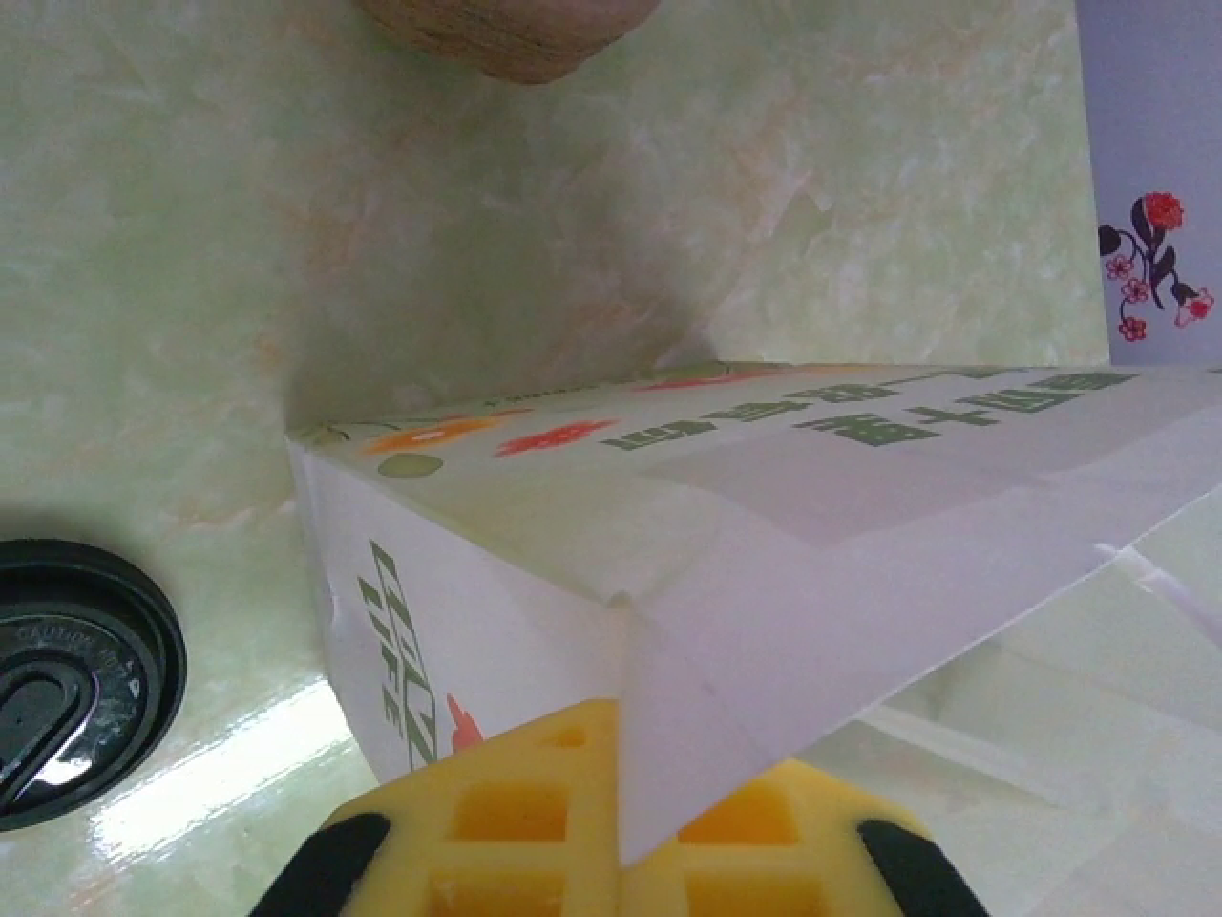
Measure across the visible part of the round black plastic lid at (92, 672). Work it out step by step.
True size ~ 8.2 cm
Edges: (92, 547), (92, 799)
Size in the image = 799 - 547 = 252 px
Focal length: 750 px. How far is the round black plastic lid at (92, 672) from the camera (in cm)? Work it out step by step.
Distance = focal length * true size / size in the image = 750 * 8.2 / 252 = 24.4 cm
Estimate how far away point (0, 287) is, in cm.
23.3
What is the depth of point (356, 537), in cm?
20.6
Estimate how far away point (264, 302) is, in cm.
27.2
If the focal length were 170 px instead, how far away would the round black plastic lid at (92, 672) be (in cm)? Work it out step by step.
Distance = focal length * true size / size in the image = 170 * 8.2 / 252 = 5.5 cm
